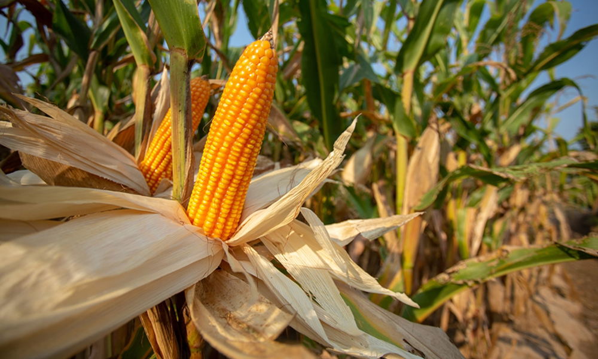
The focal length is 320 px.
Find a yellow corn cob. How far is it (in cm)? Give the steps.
Position in the image: (234, 142)
Edge pixels: (209, 235), (266, 34)
Span in the image = √((266 − 209)² + (235 − 34)²) = 209 px
True span ≈ 17.2 cm
Depth = focal length × true span ÷ span in the image = 320 × 17.2 ÷ 209 = 26.3 cm
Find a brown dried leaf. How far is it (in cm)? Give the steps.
Position in the image: (69, 175)
Edge pixels: (21, 159), (133, 192)
Span in the image = √((133 − 21)² + (192 − 159)²) = 117 px
True span ≈ 10.9 cm
Depth = focal length × true span ÷ span in the image = 320 × 10.9 ÷ 117 = 29.8 cm
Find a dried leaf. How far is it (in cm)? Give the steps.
Position in the image: (330, 263)
Edge pixels: (280, 228), (417, 306)
Span in the image = √((417 − 280)² + (306 − 228)²) = 158 px
True span ≈ 15.0 cm
Depth = focal length × true span ÷ span in the image = 320 × 15.0 ÷ 158 = 30.4 cm
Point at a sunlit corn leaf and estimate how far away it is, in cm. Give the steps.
Position in the image: (290, 198)
Edge pixels: (228, 245), (355, 124)
Span in the image = √((355 − 228)² + (245 − 124)²) = 175 px
True span ≈ 14.4 cm
Depth = focal length × true span ÷ span in the image = 320 × 14.4 ÷ 175 = 26.3 cm
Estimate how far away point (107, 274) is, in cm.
20.5
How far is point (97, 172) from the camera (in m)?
0.31
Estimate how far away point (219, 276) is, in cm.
27.0
